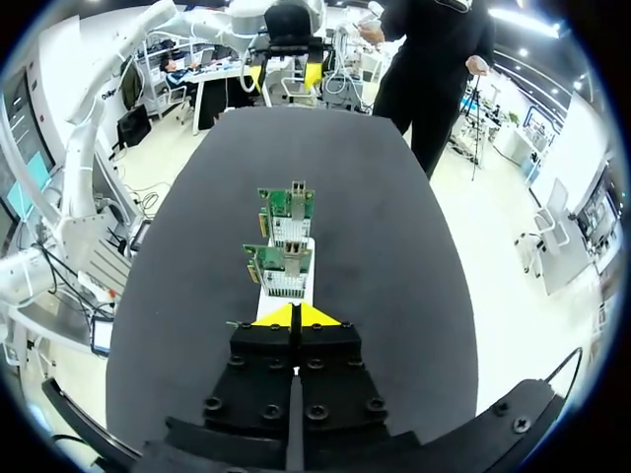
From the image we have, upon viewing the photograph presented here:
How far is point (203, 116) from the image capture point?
6.541 ft

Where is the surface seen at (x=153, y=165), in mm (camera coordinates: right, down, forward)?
(-1647, -713, 1771)

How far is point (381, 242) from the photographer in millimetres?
363

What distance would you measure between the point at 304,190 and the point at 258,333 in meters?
0.17

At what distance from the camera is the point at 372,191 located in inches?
17.40

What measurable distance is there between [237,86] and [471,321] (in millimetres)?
2588

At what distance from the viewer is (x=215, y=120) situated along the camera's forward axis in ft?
6.62

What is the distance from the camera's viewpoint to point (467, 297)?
28.9 centimetres

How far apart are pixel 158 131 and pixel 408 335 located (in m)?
3.44

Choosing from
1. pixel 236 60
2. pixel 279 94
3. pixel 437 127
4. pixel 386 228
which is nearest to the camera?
pixel 386 228

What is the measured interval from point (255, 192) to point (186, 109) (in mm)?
3112

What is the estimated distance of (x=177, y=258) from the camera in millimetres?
337

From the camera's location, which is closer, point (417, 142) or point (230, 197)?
point (230, 197)

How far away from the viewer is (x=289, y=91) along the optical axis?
6.321 feet

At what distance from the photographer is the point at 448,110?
2.233 feet

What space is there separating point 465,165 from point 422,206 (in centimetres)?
260.1

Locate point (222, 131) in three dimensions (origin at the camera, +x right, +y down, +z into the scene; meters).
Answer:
(-0.271, -0.330, 0.605)

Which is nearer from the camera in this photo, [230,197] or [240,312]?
[240,312]

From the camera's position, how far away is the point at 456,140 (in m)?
2.41

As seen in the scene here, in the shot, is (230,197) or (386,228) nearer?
(386,228)

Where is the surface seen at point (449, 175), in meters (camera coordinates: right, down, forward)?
(1.608, -0.598, 1.840)

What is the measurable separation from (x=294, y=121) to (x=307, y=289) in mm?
554

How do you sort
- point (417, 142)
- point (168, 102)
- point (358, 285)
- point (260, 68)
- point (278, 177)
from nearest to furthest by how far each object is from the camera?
point (260, 68), point (358, 285), point (278, 177), point (417, 142), point (168, 102)
